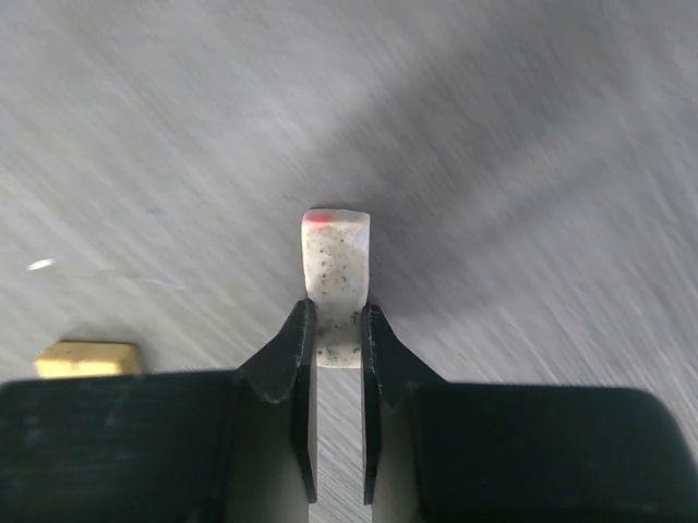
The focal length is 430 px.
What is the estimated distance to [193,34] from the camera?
0.12 metres

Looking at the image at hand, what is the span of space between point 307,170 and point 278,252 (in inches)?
1.21

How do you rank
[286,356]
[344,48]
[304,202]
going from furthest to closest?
[304,202] > [344,48] > [286,356]

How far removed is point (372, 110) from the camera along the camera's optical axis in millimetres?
122

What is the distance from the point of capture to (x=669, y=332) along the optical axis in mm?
151

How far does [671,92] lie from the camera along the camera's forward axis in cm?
11.5

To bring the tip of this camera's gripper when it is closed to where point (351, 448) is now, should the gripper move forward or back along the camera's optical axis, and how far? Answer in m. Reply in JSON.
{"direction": "forward", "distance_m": 0.041}

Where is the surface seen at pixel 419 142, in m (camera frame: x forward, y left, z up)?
(0.125, -0.020, 0.035)

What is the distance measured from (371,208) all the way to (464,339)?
0.06 meters

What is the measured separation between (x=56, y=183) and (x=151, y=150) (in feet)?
0.12

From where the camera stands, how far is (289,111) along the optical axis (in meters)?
0.12

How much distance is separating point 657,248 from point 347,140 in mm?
105

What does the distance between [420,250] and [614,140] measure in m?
0.07

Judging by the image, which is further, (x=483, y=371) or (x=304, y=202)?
(x=483, y=371)

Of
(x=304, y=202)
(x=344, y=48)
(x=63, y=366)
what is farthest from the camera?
(x=63, y=366)

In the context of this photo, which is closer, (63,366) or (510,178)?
(510,178)

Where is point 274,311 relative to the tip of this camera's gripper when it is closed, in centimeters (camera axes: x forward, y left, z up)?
(0.8, 2.5, 0.0)

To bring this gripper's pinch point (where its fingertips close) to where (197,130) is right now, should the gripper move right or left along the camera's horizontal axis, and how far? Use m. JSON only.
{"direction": "left", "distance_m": 0.043}

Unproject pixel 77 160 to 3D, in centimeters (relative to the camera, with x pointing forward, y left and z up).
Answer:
(13.4, 8.7, 3.2)

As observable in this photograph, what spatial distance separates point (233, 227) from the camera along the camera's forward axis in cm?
14.2

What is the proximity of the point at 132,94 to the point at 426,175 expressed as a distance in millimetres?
90

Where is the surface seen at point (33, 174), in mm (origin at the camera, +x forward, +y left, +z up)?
(137, 103, 28)

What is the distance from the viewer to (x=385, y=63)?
116 millimetres

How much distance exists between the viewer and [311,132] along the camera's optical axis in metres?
0.13

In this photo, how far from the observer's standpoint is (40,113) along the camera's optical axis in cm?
12.8

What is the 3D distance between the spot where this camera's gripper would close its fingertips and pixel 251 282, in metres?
0.03

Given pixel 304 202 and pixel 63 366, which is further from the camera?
pixel 63 366
